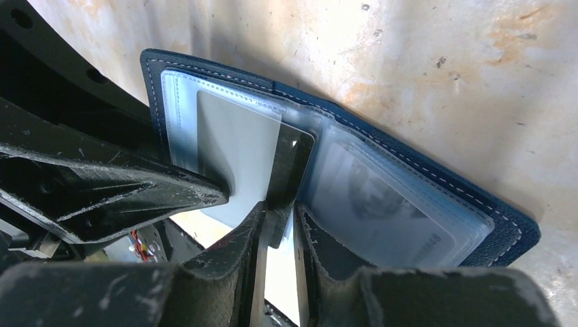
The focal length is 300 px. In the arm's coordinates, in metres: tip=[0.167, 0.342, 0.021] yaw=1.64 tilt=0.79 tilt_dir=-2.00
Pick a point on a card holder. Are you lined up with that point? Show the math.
Card holder: pixel (478, 223)
Where the gripper would land if it went straight down: (281, 206)
Error right in the picture ≈ 0.079 m
Error up in the picture ≈ 0.032 m (as if seen from straight overhead; perspective puts the point's pixel below the landing spot)
Picture right, in the arm's axes = (cos(yaw), sin(yaw)) = (cos(1.64), sin(1.64)) = (-0.069, 0.998)
Picture up, in the arm's axes = (-sin(yaw), cos(yaw)) = (-0.998, -0.069)
Move = error right × picture right + error up × picture up = 0.079 × (-0.069, 0.998) + 0.032 × (-0.998, -0.069) = (-0.037, 0.077) m
Goal = tip + move = (0.167, 0.342) + (-0.037, 0.077) = (0.130, 0.419) m
Length of the move = √((-0.037)² + 0.077²) = 0.085 m
Lined up (within 0.02 m)? 0.085 ≥ 0.02, so no
